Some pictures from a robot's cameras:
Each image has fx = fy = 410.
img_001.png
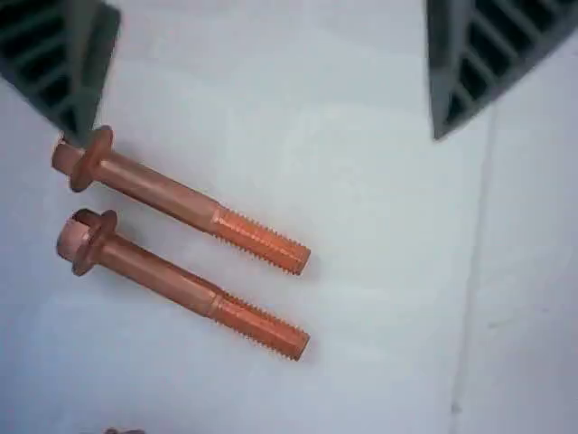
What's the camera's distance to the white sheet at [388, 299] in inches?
10.0 inches.

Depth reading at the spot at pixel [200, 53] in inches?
9.5 inches.

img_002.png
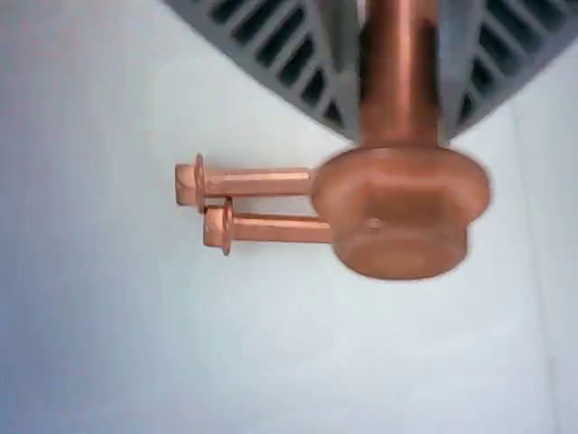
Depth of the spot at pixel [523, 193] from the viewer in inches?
11.7 inches.

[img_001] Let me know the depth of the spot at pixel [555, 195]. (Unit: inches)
10.2 inches.

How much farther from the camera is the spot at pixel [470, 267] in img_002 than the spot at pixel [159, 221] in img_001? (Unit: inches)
1.8 inches.

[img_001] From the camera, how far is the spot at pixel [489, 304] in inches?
10.1 inches.

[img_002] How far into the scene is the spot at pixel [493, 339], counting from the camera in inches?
10.9 inches.

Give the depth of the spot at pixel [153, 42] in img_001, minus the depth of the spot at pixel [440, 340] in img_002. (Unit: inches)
-1.5 inches.

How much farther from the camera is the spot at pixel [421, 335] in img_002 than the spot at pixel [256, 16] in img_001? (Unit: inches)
1.4 inches.

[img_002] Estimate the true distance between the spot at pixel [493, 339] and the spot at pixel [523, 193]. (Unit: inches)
4.2 inches.

